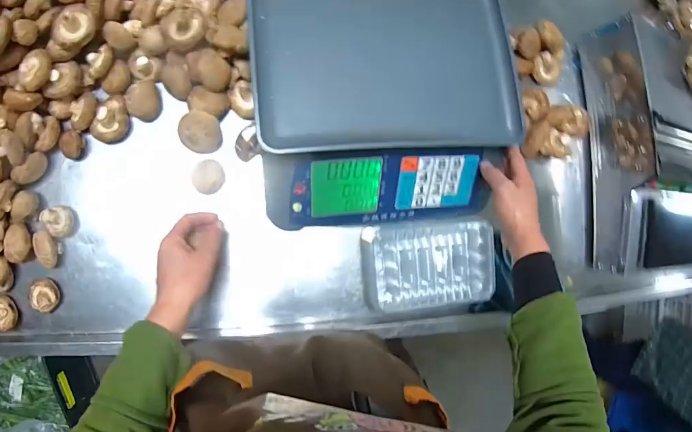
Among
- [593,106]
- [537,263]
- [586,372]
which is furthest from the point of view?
[593,106]

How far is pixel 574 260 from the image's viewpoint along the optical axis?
694 millimetres

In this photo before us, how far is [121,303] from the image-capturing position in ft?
1.722

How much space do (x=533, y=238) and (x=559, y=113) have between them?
0.281 metres

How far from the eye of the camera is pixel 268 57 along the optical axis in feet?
1.473

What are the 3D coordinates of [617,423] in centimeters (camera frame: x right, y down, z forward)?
(130.4, 91.7, 145.7)

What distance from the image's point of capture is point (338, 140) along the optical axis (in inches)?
18.28

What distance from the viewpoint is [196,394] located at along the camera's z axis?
0.406 m

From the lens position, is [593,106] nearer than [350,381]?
No

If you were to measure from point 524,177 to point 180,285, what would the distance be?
419mm

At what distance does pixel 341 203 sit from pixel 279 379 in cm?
24.5

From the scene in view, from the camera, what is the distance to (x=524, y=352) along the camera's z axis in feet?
1.283

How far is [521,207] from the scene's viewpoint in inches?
17.94

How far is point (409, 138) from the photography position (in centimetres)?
48.3

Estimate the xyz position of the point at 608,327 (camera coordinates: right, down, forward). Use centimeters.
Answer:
(123.3, 47.2, 160.2)

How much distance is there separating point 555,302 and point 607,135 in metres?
0.396

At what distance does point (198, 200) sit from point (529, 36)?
177.2 cm

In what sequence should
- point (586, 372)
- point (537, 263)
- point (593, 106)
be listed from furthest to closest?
point (593, 106) > point (537, 263) > point (586, 372)

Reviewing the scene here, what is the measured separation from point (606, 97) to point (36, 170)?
0.905 metres

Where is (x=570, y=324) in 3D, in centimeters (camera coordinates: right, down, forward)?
(23.4, 10.4, 37.4)

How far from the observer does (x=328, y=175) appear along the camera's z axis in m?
0.509

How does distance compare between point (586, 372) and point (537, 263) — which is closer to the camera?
point (586, 372)
